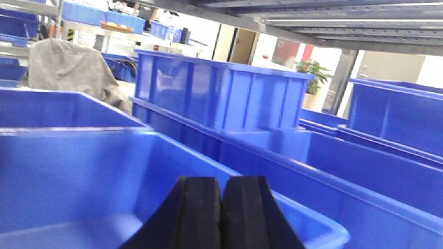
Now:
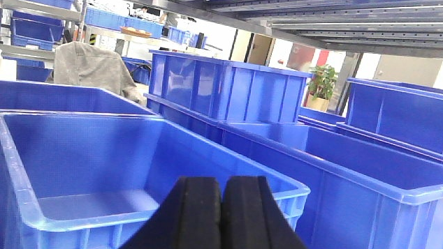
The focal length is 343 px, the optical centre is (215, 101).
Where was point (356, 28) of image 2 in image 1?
[357, 26]
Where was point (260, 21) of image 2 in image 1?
[253, 17]
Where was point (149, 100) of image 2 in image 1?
[135, 104]
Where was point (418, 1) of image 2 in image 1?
out of view
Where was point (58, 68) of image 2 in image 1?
[33, 67]
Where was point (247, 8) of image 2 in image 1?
[243, 3]
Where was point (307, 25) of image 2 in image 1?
[304, 21]
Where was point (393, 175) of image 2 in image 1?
[406, 187]
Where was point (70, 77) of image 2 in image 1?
[47, 77]
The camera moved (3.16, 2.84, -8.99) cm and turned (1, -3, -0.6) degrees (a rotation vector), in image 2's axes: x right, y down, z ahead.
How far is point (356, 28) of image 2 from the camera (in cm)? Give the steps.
In image 1: (357, 26)
Lens distortion: small
With the camera's turn undone = (357, 26) rotated by (-1, 3, 0.6) degrees = (379, 32)
Parallax in x = 379 - 356 = 23 px
Pixels from centre = 379 - 215 = 164 px
Depth = (focal length * move right - pixels from centre * move ahead) / parallax = (343 * 3.16 - 164 * (-8.99)) / 23 = (1083.88 - (-1474.36)) / 23 = 2558.24 / 23 = 111.2 cm
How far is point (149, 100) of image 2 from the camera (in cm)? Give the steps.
In image 1: (135, 104)
Lens distortion: small
With the camera's turn undone = (135, 104) rotated by (-1, 3, 0.6) degrees = (154, 109)
Parallax in y = 109 - 100 = 9 px, too small to triangulate
Depth: about 116.4 cm
